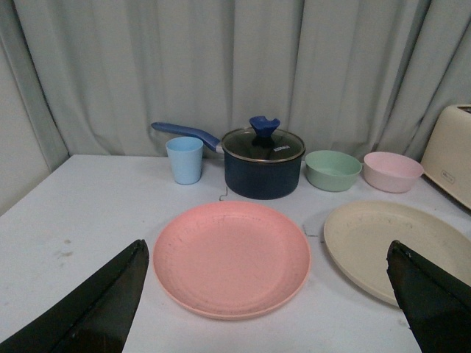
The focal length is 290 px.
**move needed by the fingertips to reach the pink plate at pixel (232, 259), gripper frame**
Left 1.2cm; down 25.3cm; forward 24.6cm.

